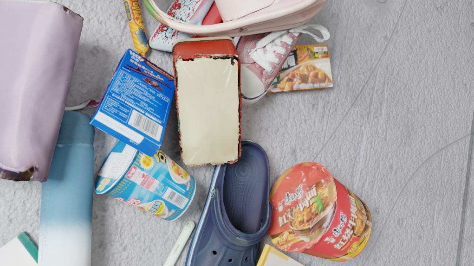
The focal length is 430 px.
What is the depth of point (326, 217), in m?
0.595
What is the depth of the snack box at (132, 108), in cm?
55.8
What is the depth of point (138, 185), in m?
0.521
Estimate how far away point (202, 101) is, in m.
0.527
